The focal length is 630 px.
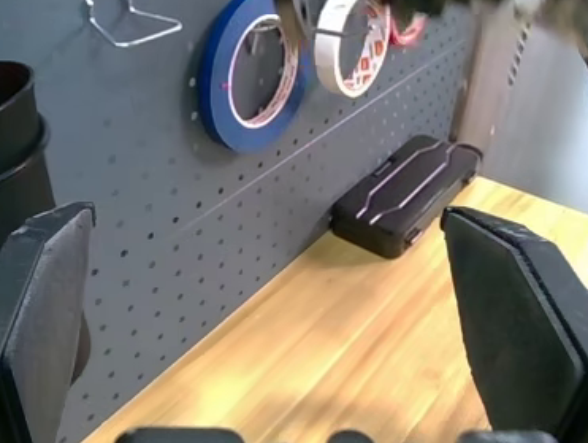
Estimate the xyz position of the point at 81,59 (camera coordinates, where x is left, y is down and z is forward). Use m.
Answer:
(0.114, -0.087, 0.321)

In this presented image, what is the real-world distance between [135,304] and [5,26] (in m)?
0.223

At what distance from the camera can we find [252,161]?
0.496m

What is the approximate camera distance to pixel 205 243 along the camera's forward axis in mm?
484

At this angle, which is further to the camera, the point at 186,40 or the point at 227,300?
the point at 227,300

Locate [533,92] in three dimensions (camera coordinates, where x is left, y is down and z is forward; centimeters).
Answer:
(-39.0, -21.3, 106.5)

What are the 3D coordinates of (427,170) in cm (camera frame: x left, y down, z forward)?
(-14.4, -5.7, 70.9)

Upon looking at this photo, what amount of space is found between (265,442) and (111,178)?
22.2 cm

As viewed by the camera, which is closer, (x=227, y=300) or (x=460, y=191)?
(x=227, y=300)

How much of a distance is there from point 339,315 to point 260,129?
0.634ft

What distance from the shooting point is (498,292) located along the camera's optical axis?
4.26 inches

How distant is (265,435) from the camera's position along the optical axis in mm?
461

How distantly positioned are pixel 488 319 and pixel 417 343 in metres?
0.446

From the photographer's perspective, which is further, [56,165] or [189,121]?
[189,121]

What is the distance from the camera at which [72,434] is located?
0.435 m

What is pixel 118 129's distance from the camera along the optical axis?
362mm

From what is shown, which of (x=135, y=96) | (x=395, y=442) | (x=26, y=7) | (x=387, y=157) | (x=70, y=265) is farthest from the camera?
(x=387, y=157)

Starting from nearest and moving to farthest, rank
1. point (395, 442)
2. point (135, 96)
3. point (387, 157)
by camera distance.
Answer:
point (135, 96) → point (395, 442) → point (387, 157)

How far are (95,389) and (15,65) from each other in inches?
11.16

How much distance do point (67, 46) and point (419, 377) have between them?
1.196 ft

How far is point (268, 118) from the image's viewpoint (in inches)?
18.41

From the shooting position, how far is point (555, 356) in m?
0.091

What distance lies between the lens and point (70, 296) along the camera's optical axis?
108mm
